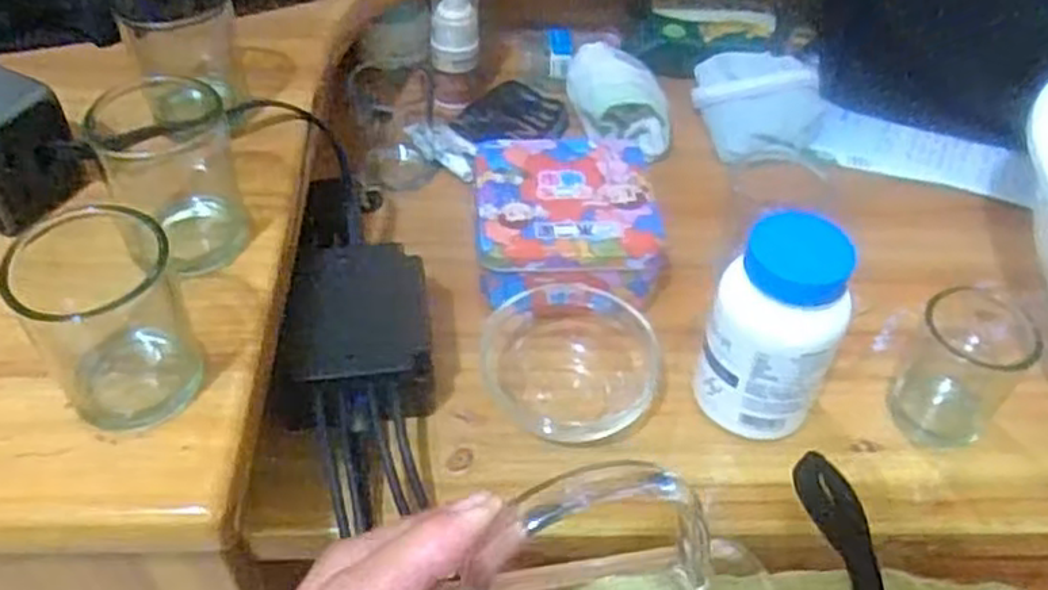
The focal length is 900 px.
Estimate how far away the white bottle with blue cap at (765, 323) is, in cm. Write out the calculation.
Endpoints: (825, 216), (729, 432)
True span ≈ 11.2 cm
Span in pixels = √((825 − 729)² + (432 − 216)²) = 236 px
Depth = focal length × true span / span in pixels = 900 × 11.2 / 236 = 42.7 cm
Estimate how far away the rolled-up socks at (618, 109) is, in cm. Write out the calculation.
Endpoints: (581, 45), (662, 156)
True span ≈ 9.2 cm
Span in pixels = √((662 − 581)² + (156 − 45)²) = 137 px
Depth = focal length × true span / span in pixels = 900 × 9.2 / 137 = 60.4 cm
